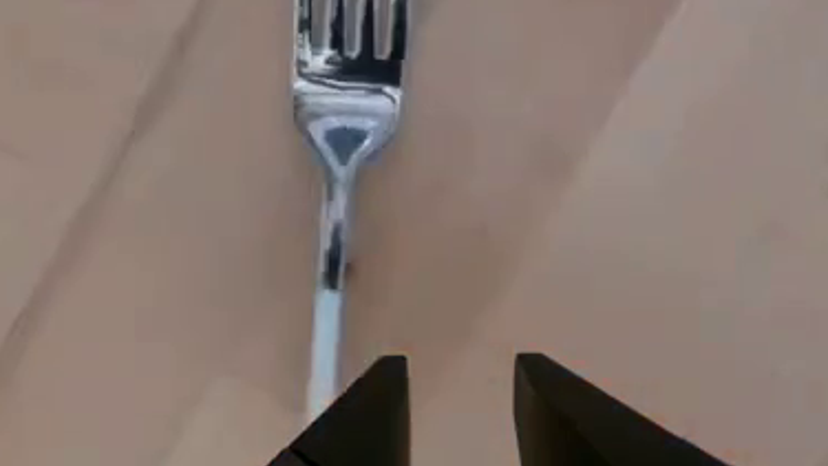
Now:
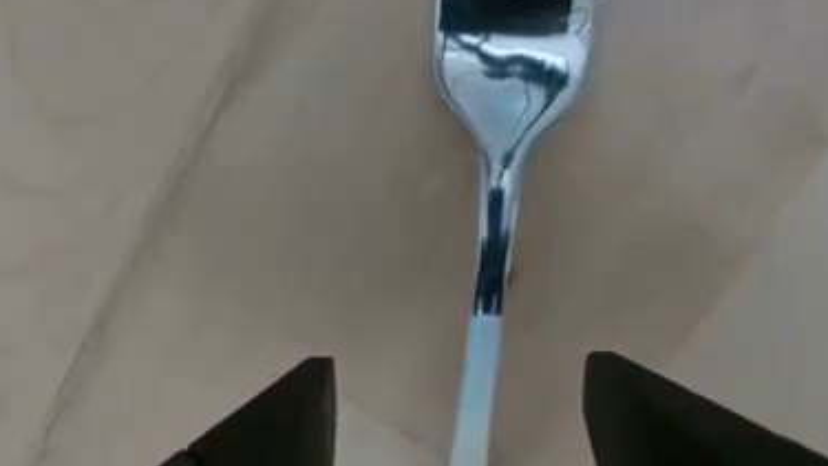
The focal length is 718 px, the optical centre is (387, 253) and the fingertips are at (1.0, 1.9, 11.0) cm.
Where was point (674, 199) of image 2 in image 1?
[472, 209]
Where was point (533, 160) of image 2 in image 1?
[365, 173]
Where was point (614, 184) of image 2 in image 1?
[426, 197]
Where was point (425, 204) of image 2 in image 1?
[276, 218]
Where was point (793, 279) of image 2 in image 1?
[560, 269]
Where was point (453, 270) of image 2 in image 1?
[302, 261]
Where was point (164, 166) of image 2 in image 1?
[84, 189]
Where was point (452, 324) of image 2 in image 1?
[299, 304]
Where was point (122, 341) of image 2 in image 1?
[44, 328]
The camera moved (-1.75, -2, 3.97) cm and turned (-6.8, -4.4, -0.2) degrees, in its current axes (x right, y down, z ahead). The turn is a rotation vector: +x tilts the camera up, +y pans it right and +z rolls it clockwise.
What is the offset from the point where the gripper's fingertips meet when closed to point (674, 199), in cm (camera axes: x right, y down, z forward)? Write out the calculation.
In image 1: (472, 209)
Lens distortion: small
Corrected for the turn = (472, 209) rotated by (6.8, 4.4, 0.2) degrees = (531, 122)
Shift in x = 531 - 674 = -143 px
Pixels from centre = 531 - 387 = 144 px
Depth = (focal length * move right - pixels from centre * move ahead) / shift = (718 * (-1.75) - 144 * 3.97) / (-143) = (-1256.5 - 571.68) / (-143) = -1828.18 / (-143) = 12.8 cm
Right of the camera = (x - centre x) * depth / focal length = (674 - 387) * 12.8 / 718 = 5.1 cm
Down from the camera = (y - centre y) * depth / focal length = (199 - 253) * 12.8 / 718 = -1.0 cm
From the fingertips = (right, down, depth) - fingertips = (5.1, -1.0, 12.8) - (1.0, 1.9, 11.0) = (4.1, -2.9, 1.8) cm
Between the fingers? no
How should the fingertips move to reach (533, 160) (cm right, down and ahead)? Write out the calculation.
In image 1: (365, 173)
Lens distortion: small
Corrected for the turn = (365, 173) rotated by (6.8, 4.4, 0.2) degrees = (421, 85)
Shift in x = 421 - 533 = -112 px
Pixels from centre = 421 - 387 = 34 px
Depth = (focal length * move right - pixels from centre * move ahead) / shift = (718 * (-1.75) - 34 * 3.97) / (-112) = (-1256.5 - 134.98) / (-112) = -1391.48 / (-112) = 12.4 cm
Right of the camera = (x - centre x) * depth / focal length = (533 - 387) * 12.4 / 718 = 2.5 cm
Down from the camera = (y - centre y) * depth / focal length = (160 - 253) * 12.4 / 718 = -1.6 cm
From the fingertips = (right, down, depth) - fingertips = (2.5, -1.6, 12.4) - (1.0, 1.9, 11.0) = (1.5, -3.5, 1.4) cm
Between the fingers? no
